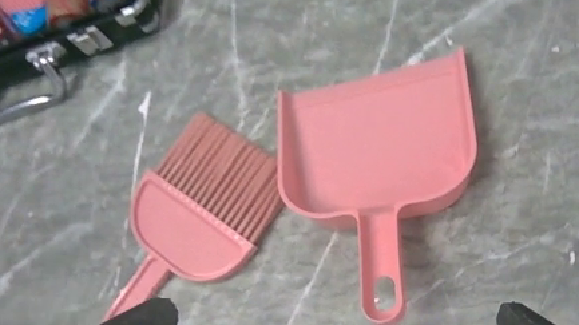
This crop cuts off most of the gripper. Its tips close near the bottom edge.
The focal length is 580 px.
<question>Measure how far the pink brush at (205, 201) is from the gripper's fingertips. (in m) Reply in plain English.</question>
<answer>0.320 m away.</answer>
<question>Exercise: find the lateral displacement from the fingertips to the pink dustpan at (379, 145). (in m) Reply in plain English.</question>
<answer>It comes to 0.022 m right.</answer>
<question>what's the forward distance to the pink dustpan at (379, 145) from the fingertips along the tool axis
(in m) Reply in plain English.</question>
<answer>0.246 m.</answer>
